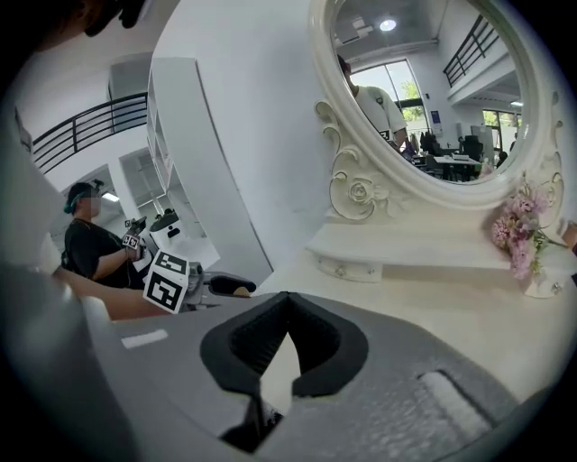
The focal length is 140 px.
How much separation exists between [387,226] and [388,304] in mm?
183

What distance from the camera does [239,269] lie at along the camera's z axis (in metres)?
0.722

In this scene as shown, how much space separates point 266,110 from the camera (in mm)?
365

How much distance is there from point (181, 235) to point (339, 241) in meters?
1.995

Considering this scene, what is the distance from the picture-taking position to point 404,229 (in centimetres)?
27.0

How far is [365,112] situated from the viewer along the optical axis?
0.216 meters

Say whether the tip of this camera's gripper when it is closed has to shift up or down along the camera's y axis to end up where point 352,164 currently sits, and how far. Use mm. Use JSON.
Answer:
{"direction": "up", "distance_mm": 202}

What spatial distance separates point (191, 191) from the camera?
0.520 metres

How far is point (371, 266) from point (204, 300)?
12.83 inches

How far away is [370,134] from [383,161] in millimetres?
62

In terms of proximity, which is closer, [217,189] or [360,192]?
[360,192]

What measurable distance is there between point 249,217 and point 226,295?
0.586m

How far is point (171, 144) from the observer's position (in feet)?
1.396

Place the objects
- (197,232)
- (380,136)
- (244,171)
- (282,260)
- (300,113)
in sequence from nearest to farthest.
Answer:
(380,136) → (300,113) → (244,171) → (282,260) → (197,232)

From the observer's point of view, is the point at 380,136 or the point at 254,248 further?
the point at 254,248

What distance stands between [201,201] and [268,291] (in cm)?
49.0

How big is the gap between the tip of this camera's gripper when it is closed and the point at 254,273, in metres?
0.764

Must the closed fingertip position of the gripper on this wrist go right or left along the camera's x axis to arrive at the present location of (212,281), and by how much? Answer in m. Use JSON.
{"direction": "left", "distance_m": 0.143}

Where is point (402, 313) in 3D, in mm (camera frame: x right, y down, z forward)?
(218, 164, 190)

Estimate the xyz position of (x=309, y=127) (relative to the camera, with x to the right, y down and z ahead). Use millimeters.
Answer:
(59, -276, 325)

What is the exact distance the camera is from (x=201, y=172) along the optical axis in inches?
21.50

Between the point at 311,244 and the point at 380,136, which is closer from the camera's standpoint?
the point at 380,136

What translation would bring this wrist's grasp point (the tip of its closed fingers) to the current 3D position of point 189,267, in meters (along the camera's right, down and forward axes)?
(-0.169, 0.018, 0.101)

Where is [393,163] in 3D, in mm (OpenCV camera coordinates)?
(216, -131, 224)

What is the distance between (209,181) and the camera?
0.581 meters

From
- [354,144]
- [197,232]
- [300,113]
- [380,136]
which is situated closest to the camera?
[380,136]

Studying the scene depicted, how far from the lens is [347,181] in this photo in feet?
1.038
